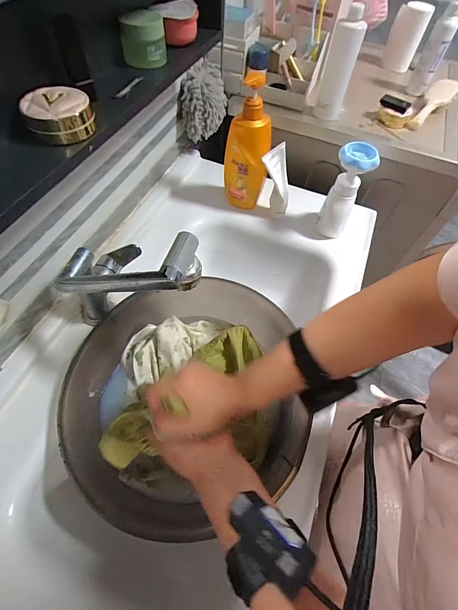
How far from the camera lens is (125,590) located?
38.9 centimetres

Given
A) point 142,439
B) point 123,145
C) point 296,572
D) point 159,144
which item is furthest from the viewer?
point 159,144

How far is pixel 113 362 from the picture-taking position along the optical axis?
1.809 ft

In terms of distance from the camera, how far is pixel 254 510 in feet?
0.82

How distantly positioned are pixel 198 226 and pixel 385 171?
47.2cm

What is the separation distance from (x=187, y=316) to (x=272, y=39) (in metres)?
0.67

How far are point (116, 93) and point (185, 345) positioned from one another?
0.39 meters

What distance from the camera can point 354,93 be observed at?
81.0 cm

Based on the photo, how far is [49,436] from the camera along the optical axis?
1.590 feet

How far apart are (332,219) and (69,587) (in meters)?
0.74

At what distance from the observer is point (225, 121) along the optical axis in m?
0.80

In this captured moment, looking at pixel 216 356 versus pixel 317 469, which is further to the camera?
pixel 216 356

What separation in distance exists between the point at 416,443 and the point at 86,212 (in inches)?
23.31

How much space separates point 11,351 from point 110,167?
34.7 centimetres

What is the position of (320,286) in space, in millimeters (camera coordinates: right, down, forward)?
(217, -44, 737)

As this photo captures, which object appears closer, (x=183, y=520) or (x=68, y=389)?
(x=183, y=520)

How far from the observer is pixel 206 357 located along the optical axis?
53.9 centimetres

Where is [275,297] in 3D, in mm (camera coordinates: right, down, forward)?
(118, -18, 783)

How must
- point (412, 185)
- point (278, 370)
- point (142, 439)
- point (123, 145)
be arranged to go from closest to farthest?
point (278, 370) < point (142, 439) < point (123, 145) < point (412, 185)

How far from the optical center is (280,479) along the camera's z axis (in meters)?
0.41

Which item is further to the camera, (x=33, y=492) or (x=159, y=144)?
(x=159, y=144)

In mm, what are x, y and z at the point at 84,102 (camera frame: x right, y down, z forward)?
(-160, -225, 344)

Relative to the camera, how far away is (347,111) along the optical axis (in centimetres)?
76.3
